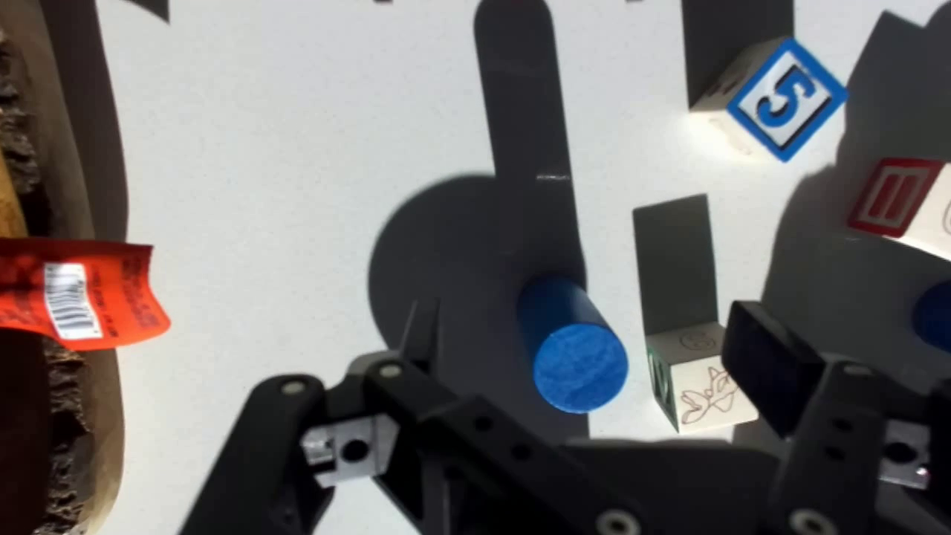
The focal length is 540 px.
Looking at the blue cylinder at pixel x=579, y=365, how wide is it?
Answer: 25 mm wide.
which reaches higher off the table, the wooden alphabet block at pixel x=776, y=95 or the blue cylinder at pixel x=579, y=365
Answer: The blue cylinder is taller.
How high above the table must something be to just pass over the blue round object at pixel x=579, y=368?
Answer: Its top is 61 mm up.
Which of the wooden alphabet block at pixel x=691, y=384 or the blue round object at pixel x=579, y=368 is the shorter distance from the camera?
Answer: The nearer one is the blue round object.
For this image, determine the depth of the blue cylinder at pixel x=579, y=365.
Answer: 164 mm.
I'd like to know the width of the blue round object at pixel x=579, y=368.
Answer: About 28 mm.
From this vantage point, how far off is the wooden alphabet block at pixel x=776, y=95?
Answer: I'd say 176 mm.
